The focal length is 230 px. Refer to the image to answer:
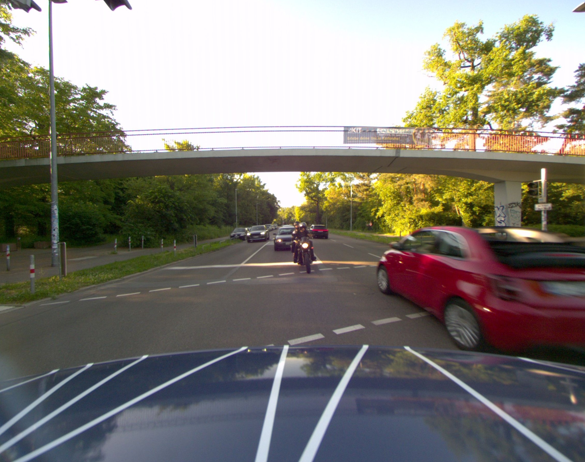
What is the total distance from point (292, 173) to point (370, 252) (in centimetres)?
781

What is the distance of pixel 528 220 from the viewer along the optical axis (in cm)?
2261

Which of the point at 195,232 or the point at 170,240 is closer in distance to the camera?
the point at 170,240

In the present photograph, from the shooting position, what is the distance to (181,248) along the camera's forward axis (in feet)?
59.6

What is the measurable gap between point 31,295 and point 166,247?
13.1 m

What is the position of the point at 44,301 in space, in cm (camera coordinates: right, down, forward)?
(-587, 166, 542)

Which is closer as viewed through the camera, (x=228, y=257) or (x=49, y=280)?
(x=49, y=280)

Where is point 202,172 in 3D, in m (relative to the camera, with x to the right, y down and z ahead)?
(-5.90, -3.81, 15.10)

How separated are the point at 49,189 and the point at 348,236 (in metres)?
26.4

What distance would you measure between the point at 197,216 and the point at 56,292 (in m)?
18.1

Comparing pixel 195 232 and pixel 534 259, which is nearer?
pixel 534 259

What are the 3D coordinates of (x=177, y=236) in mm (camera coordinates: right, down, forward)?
(-10144, 494, 20362)

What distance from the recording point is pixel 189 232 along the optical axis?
72.7ft

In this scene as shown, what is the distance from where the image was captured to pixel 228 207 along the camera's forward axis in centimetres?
4401

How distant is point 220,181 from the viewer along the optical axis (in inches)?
2436

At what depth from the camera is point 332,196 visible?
58.4m

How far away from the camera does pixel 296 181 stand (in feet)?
257

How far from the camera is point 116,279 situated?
7.67m

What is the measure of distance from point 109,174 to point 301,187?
199 ft

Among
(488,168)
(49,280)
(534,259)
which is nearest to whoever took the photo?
(534,259)

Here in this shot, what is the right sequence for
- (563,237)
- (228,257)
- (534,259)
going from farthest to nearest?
(563,237) > (228,257) > (534,259)

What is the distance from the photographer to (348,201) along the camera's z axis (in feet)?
162

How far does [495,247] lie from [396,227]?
90.8ft
